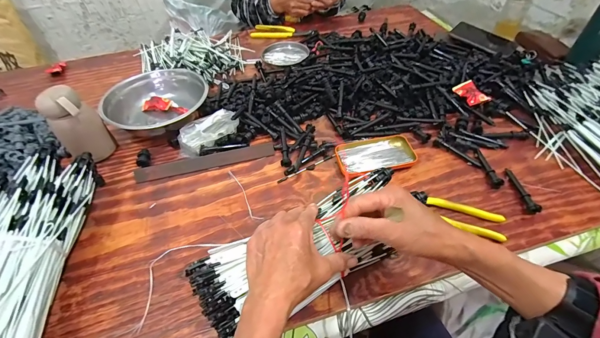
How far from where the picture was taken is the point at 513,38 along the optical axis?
2.966ft

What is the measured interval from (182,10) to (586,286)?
1638 mm

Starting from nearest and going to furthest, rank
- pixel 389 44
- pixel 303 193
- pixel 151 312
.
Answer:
pixel 151 312 < pixel 303 193 < pixel 389 44

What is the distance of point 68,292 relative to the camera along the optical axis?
0.433 meters

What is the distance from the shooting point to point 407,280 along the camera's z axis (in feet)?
1.389

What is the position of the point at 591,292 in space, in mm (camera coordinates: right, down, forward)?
(277, 118, 281)

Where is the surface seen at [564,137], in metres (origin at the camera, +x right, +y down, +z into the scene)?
(0.513, -0.060, 0.572)

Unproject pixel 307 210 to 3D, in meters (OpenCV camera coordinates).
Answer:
(0.010, 0.057, 0.406)

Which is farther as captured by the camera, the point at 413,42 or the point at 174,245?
the point at 413,42

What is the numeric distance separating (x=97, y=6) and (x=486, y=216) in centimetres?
205.8

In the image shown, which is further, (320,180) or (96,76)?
(96,76)

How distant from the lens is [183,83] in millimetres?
700

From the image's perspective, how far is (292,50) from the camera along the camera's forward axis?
901mm

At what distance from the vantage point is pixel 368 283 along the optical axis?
1.372 feet

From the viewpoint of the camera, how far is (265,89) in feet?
2.306

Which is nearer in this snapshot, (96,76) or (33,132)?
(33,132)

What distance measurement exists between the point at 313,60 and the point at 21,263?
0.737 m

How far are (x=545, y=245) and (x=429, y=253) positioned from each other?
0.948 feet

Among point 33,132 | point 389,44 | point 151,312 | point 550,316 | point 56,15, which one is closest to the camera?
point 550,316

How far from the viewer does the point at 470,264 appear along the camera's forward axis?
0.307m

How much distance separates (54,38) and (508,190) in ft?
7.355

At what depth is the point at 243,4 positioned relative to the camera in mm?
1138

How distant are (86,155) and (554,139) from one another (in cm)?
86.5
